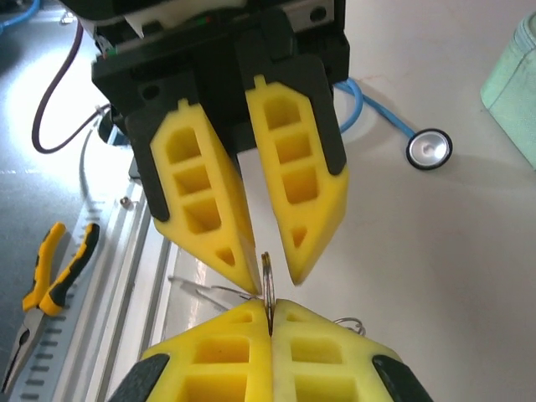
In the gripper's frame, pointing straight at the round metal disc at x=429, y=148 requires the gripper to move down.
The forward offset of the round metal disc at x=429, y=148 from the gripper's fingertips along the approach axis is 0.273 m.
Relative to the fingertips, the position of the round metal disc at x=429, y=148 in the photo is higher.
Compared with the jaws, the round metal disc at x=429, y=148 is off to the right.
